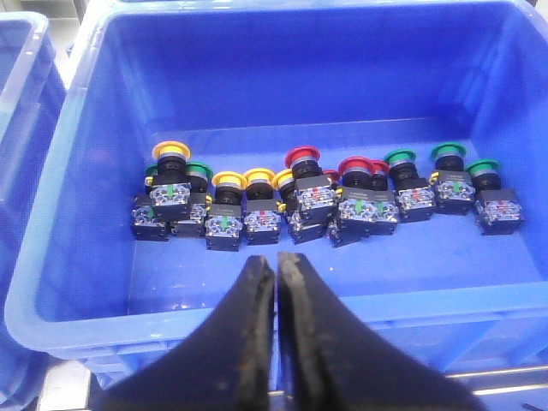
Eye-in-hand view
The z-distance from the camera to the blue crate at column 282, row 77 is 47.7 cm.
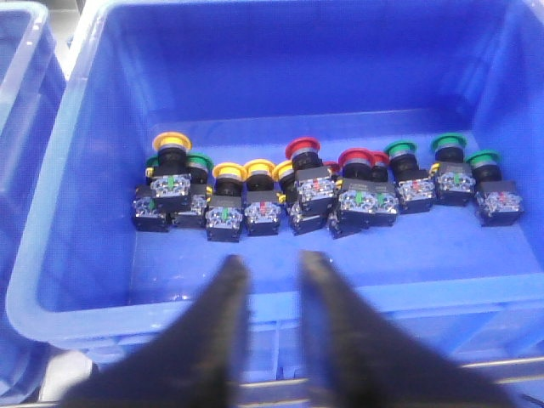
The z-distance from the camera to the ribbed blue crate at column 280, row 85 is 49.3 cm.
